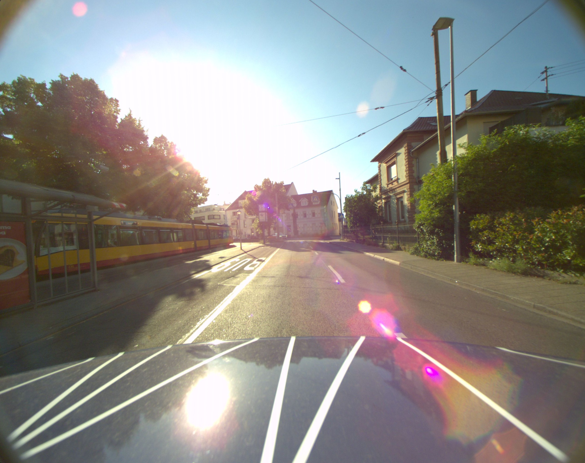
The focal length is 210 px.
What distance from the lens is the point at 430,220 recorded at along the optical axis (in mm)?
8182

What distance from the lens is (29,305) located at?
172 inches

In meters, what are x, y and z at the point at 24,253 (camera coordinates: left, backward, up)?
(5.70, -4.35, -0.41)

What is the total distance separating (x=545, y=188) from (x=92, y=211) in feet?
43.5

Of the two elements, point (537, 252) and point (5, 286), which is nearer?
point (5, 286)

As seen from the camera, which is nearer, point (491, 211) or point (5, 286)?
point (5, 286)

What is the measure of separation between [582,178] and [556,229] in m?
4.45

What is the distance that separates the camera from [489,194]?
23.2 feet

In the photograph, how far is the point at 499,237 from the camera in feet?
19.3

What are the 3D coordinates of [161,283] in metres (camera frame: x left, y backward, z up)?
(4.64, -7.20, -1.75)

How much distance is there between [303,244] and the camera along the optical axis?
24263 mm

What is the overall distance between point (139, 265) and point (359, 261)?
13.2 m

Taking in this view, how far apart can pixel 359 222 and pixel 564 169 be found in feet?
46.4

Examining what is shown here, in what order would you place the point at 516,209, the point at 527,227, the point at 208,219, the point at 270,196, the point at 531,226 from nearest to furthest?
the point at 531,226
the point at 527,227
the point at 516,209
the point at 270,196
the point at 208,219

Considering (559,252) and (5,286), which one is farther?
(559,252)

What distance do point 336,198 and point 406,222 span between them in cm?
4760

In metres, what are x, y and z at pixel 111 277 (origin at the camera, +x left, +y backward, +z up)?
(8.36, -9.42, -2.00)

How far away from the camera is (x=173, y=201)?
2359cm

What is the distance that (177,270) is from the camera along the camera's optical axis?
31.8 ft

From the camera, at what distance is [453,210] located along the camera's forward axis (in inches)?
311

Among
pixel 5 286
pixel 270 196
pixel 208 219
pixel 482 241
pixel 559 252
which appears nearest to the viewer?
pixel 5 286

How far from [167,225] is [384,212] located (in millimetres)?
20094

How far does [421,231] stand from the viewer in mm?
9057
